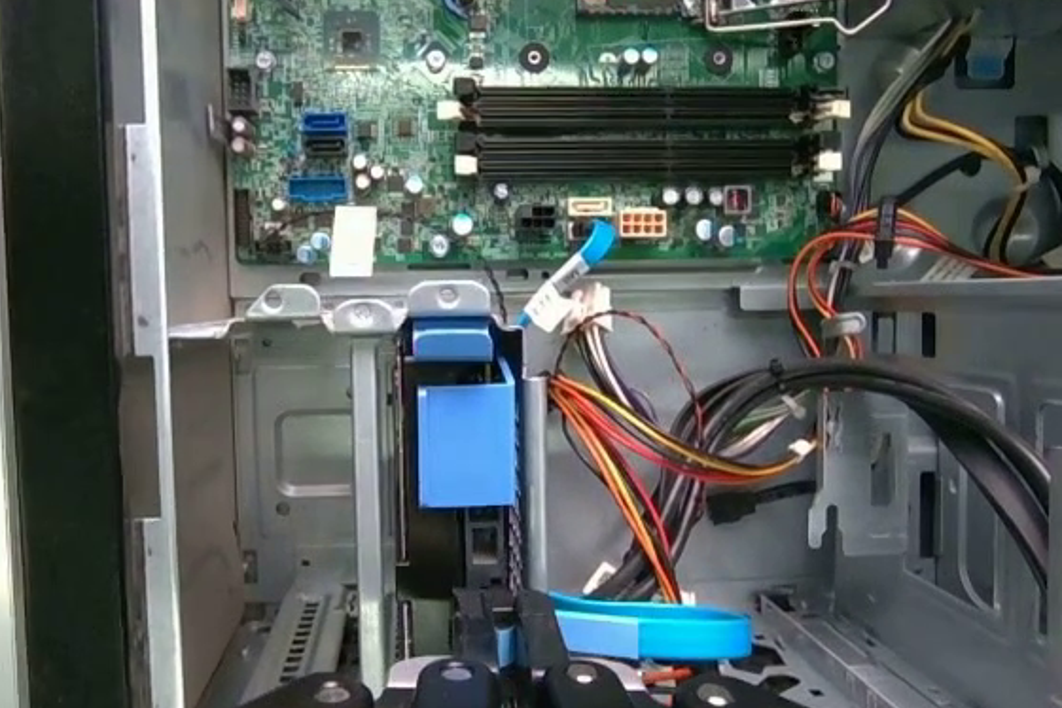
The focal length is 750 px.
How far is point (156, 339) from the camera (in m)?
0.146
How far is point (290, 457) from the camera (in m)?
0.313
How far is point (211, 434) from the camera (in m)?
0.271
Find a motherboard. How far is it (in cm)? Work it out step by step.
Pixel: (476, 53)
Edge pixels: (228, 68), (833, 68)
Apparent span = 833 − 228 = 605 px
True span ≈ 24.1 cm
Depth = focal length × true span ÷ apparent span = 750 × 24.1 ÷ 605 = 29.9 cm
